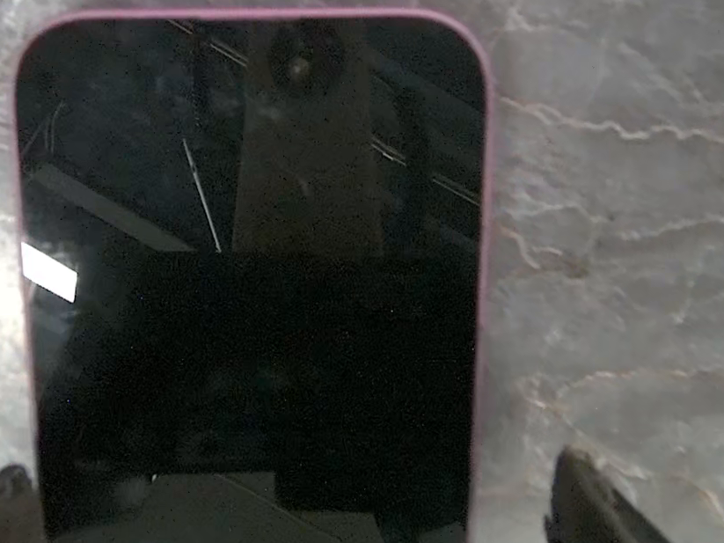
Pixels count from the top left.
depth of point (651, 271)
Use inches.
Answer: 4.4 inches.
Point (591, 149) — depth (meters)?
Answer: 0.104 meters.
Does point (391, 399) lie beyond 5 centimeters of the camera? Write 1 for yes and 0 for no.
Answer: 1
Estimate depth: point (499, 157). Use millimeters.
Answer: 102 millimeters.
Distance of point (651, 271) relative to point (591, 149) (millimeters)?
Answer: 24 millimeters.
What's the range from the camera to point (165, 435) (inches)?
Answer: 4.1 inches.
